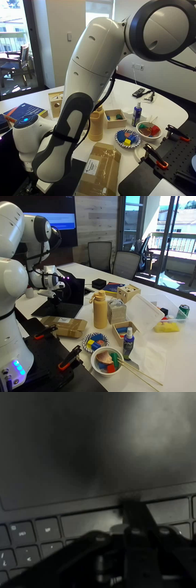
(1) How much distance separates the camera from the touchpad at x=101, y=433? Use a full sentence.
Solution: As far as I can tell, the touchpad at x=101, y=433 is 15.7 cm from the camera.
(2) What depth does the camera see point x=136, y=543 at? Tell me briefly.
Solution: Point x=136, y=543 is at a depth of 11.5 cm.
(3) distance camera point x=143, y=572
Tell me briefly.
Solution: The distance from the camera to point x=143, y=572 is 9.0 cm.
